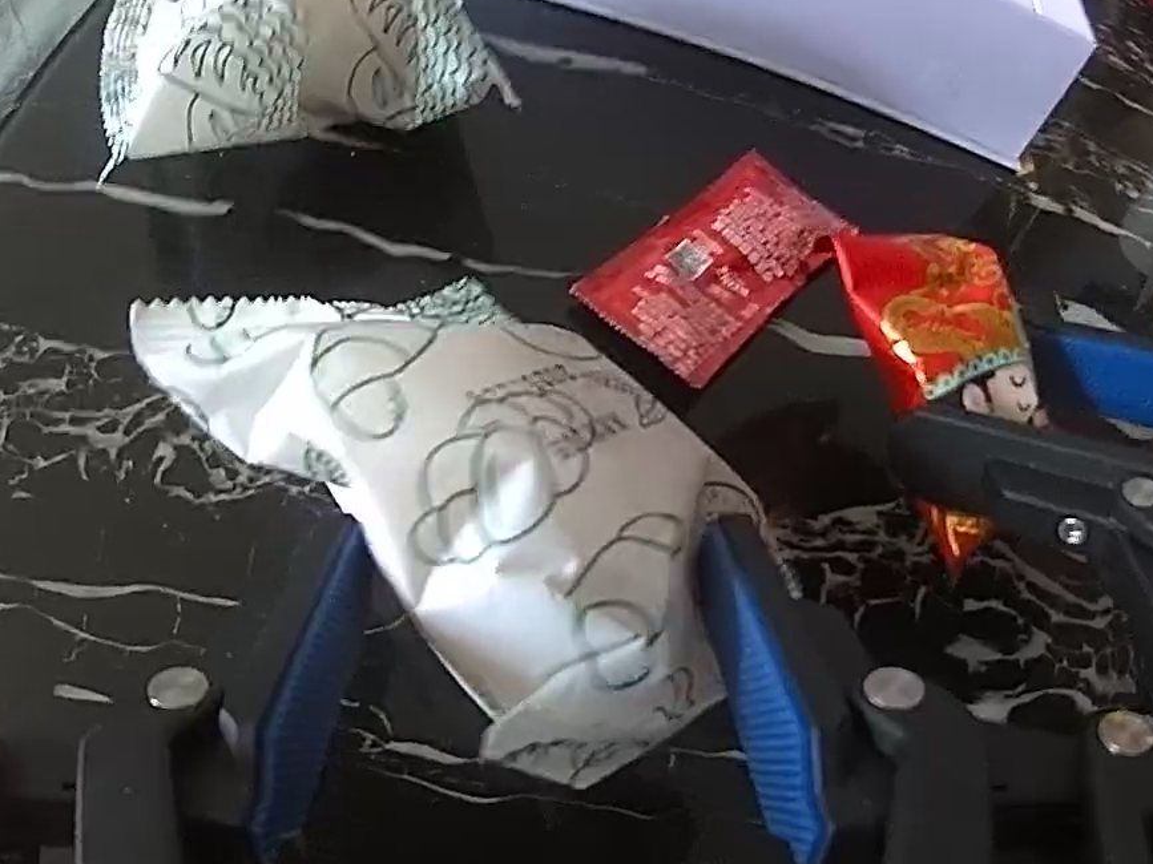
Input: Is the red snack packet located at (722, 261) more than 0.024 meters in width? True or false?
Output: True
